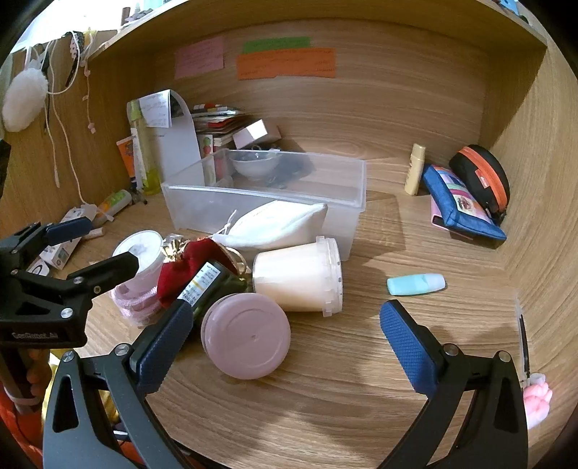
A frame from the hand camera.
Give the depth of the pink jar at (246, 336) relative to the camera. 132 mm
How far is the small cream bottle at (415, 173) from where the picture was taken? 348 mm
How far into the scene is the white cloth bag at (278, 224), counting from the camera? 192 mm
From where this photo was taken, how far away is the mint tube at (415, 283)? 199 mm
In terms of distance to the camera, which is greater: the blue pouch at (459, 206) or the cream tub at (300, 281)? The blue pouch
